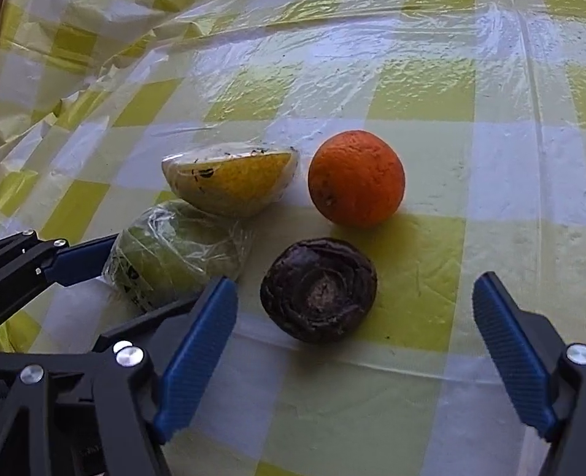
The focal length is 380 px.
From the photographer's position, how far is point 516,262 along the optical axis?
12.5cm

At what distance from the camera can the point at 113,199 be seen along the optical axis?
239 millimetres

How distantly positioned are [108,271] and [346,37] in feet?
0.708

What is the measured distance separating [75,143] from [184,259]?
23.0 centimetres

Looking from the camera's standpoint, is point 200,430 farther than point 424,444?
Yes

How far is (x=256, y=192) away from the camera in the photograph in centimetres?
15.2

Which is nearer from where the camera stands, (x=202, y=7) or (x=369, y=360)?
(x=369, y=360)

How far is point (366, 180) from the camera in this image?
0.434 feet

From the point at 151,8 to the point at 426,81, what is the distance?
398mm

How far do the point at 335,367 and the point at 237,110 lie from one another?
17.4 cm

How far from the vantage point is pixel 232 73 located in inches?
10.51

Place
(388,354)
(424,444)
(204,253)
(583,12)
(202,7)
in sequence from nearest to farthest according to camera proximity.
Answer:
(424,444) < (388,354) < (204,253) < (583,12) < (202,7)

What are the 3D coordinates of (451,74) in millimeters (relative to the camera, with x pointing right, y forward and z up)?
(89, 186, 92)

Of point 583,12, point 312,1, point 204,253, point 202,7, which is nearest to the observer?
point 204,253

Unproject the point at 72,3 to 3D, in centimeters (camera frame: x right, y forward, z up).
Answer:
(-29.8, 35.1, 27.5)

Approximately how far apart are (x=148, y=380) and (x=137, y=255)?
83mm

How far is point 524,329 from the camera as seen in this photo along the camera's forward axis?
0.254ft

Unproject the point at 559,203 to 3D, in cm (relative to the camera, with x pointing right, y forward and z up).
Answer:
(10.9, 12.8, 1.1)

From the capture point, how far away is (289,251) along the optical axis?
13.1 centimetres

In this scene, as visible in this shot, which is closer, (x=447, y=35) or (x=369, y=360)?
(x=369, y=360)

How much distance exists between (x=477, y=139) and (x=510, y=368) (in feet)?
0.386

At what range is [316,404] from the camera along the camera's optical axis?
12.9 cm

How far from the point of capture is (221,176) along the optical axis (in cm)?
14.5
